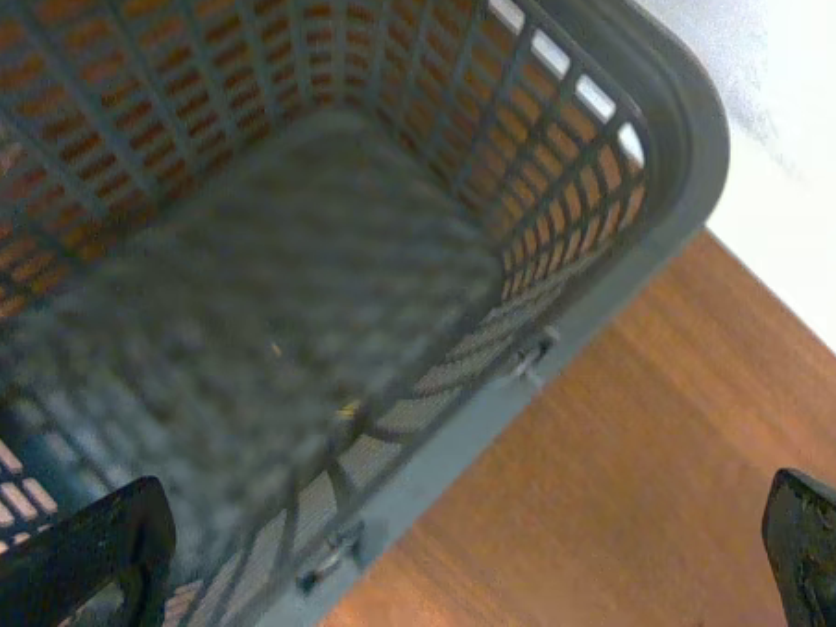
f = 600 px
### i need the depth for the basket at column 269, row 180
I'd say 49 centimetres.

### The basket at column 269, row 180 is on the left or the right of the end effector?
From what I can see, left.

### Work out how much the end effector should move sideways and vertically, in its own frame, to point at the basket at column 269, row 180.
Move 17 centimetres to the left and 6 centimetres down.

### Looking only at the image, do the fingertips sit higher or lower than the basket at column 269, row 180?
The fingertips are lower in the image.

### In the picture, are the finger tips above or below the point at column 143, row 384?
In the picture, the finger tips are below the point at column 143, row 384.

